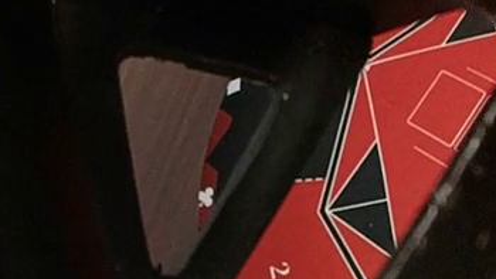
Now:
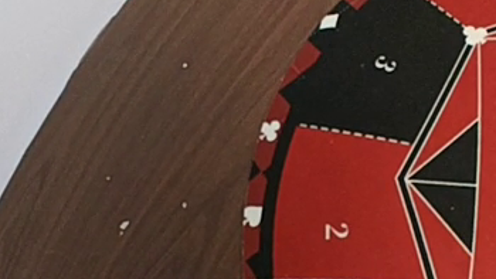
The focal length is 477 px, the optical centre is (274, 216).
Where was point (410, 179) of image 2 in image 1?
[330, 209]
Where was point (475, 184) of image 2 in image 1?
[386, 198]
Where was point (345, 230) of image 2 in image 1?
[286, 267]
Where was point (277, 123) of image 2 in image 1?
[210, 190]
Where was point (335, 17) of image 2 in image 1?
[238, 81]
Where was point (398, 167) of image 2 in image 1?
[318, 202]
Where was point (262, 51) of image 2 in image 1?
[185, 127]
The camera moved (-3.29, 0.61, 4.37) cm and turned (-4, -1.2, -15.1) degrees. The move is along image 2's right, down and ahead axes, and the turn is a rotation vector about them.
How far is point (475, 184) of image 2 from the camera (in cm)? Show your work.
Match in image 1: (386, 198)
Lens distortion: too large to triangulate
Depth by eye ≈ 25.3 cm
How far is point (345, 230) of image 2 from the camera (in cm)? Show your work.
Match in image 1: (286, 267)
Lens distortion: small
Without the rotation = (286, 267) rotated by (4, 1.2, 15.1) degrees = (287, 237)
Shift in x = 287 - 345 = -58 px
Pixels from centre = 287 - 274 = 13 px
Depth = (focal length · move right - pixels from centre · move ahead) / shift = (477 · (-3.29) - 13 · 4.37) / (-58) = (-1569.33 - 56.81) / (-58) = -1626.14 / (-58) = 28.0 cm
